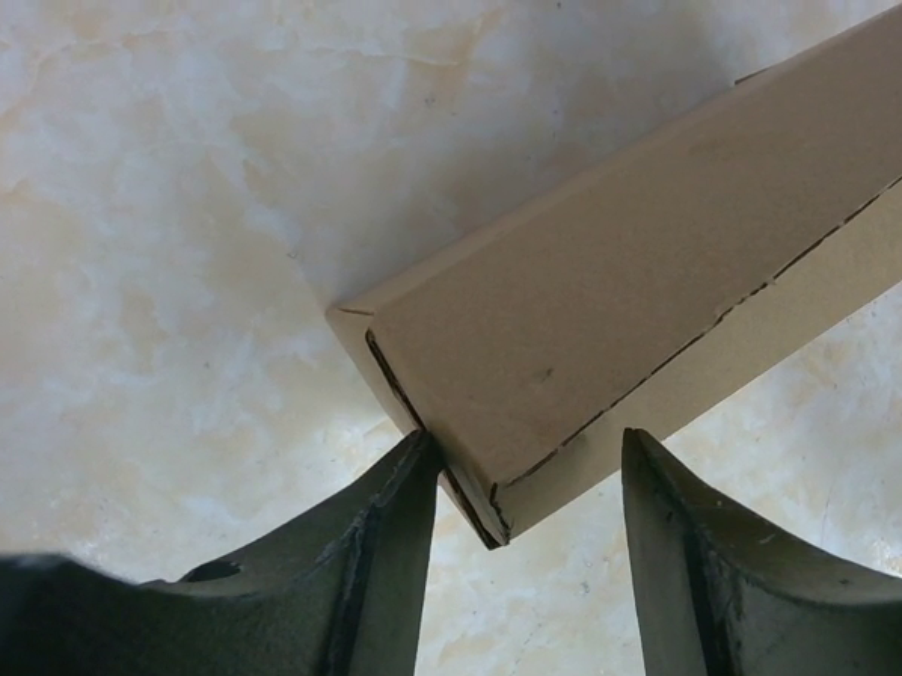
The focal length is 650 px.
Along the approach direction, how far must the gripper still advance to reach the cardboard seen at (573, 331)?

The cardboard seen at (573, 331) is 22 millimetres ahead.

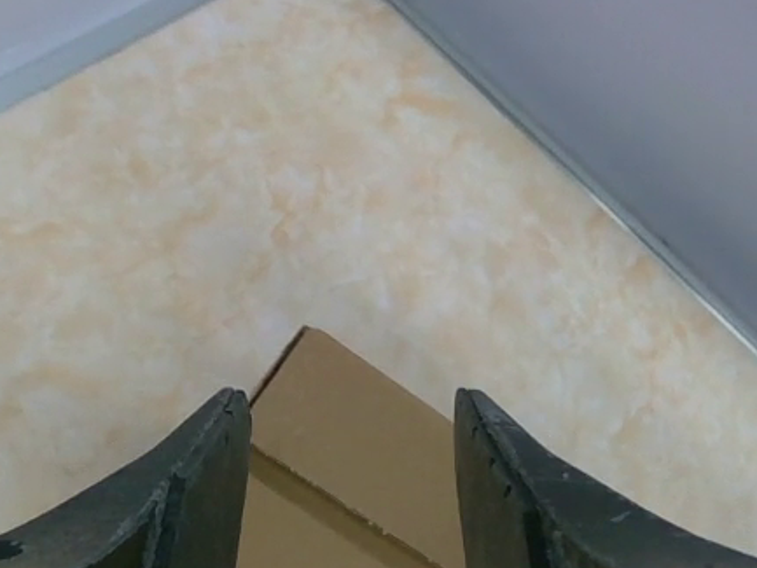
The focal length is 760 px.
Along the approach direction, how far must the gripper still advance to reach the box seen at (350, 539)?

The box seen at (350, 539) is 25 millimetres ahead.

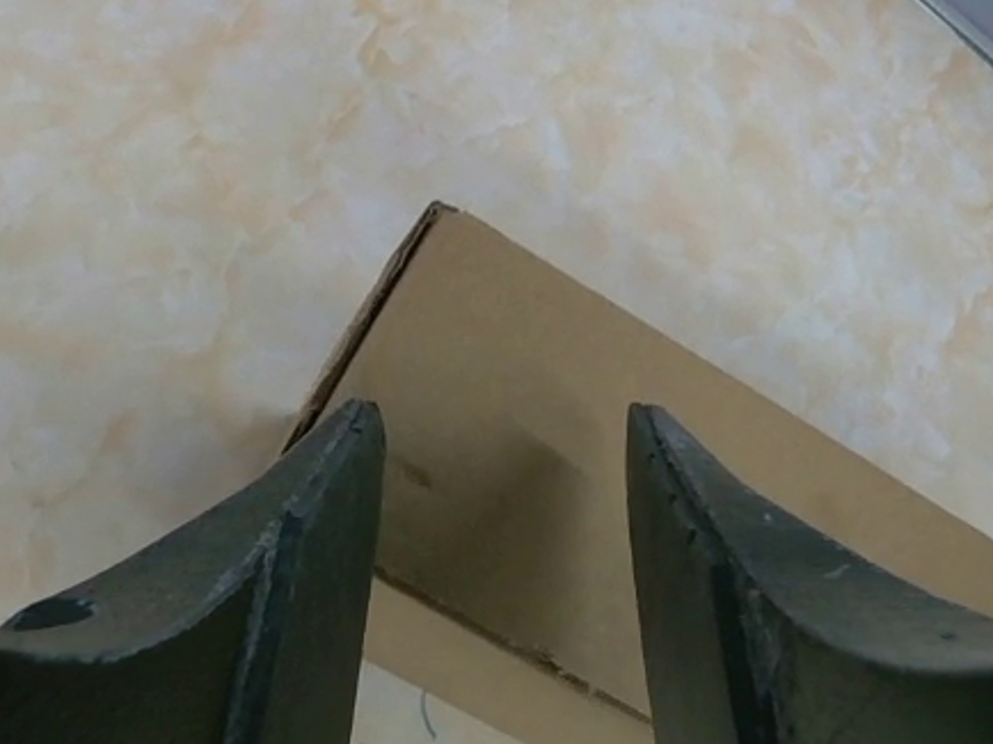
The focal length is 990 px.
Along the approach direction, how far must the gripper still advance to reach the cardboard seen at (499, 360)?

The cardboard seen at (499, 360) is 24 millimetres ahead.

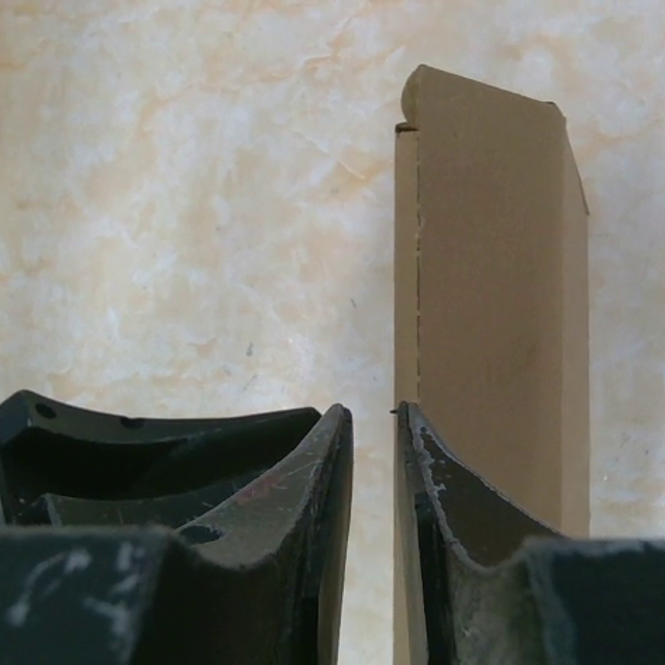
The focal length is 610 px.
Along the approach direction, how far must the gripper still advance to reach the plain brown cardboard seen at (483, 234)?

The plain brown cardboard seen at (483, 234) is 76 millimetres ahead.

